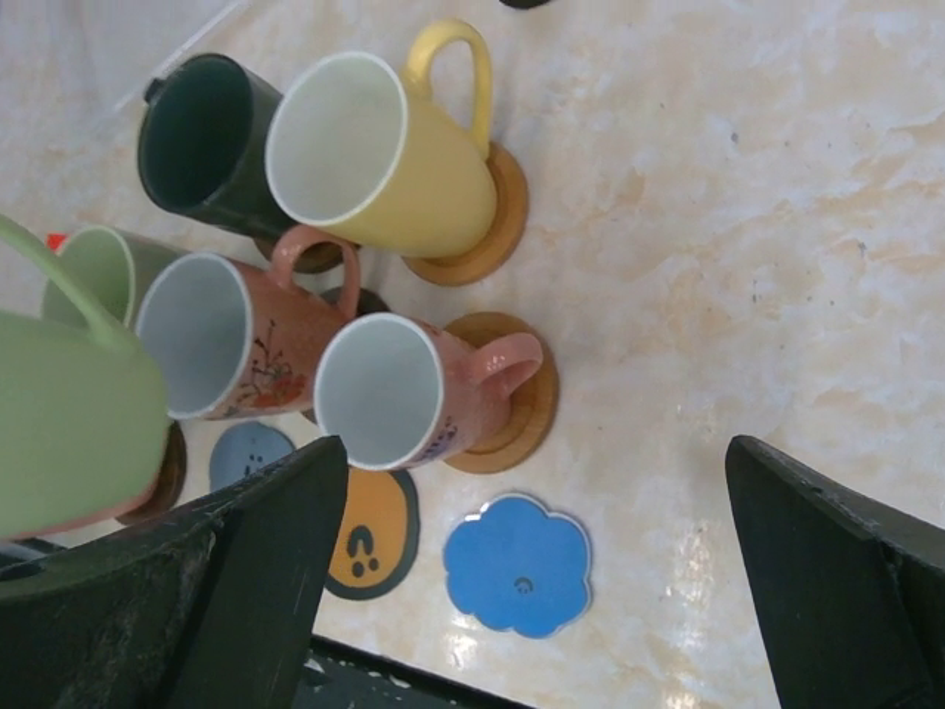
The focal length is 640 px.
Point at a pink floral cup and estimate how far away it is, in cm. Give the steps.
Location: (411, 390)
Endpoints: (317, 382), (509, 410)
Size in pixels = √((509 - 317)² + (410 - 382)²) = 194 px
True size ≈ 9.3 cm
Depth = focal length · true size / size in pixels = 640 · 9.3 / 194 = 30.7 cm
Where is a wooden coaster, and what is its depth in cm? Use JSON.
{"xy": [462, 269], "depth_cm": 36.8}
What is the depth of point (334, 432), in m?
0.286
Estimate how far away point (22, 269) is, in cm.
56.0
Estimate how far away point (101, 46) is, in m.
0.551
